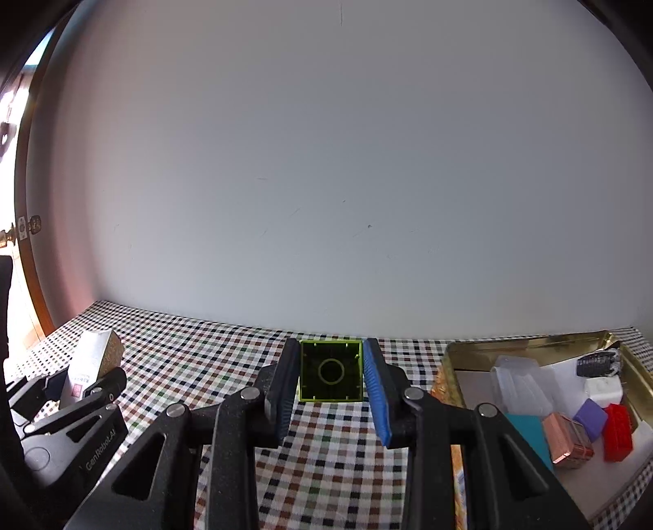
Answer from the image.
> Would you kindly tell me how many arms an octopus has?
An octopus has eight arms.
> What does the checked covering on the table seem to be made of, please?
It seems to be made of woven fabric.
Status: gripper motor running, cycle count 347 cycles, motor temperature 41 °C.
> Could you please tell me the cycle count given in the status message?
The cycle count is 347 cycles.
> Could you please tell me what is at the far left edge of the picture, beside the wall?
An open door.
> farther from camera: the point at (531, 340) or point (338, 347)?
The point at (531, 340).
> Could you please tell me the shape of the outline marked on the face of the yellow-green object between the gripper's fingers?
The outline is a circle.
